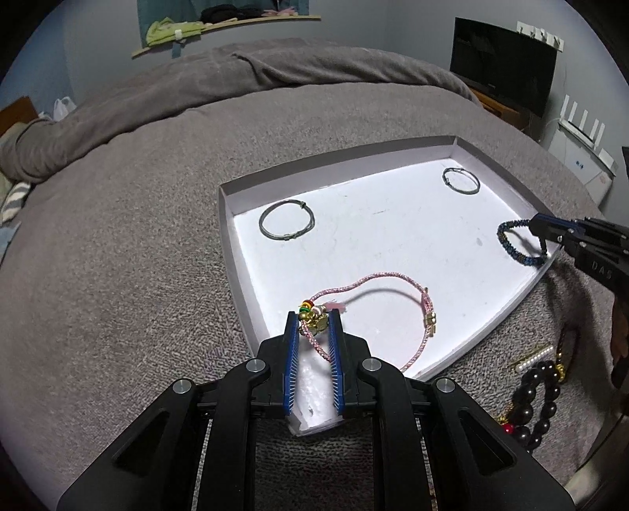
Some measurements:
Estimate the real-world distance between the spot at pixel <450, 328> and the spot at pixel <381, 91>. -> 59.3 centimetres
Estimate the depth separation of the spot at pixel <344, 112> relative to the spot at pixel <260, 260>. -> 20.0 centimetres
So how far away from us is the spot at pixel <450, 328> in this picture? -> 13.7 centimetres
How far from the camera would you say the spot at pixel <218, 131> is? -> 35.8 centimetres
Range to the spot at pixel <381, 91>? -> 49.0 centimetres
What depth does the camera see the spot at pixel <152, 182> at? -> 27.2 centimetres
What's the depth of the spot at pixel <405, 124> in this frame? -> 34.9 centimetres
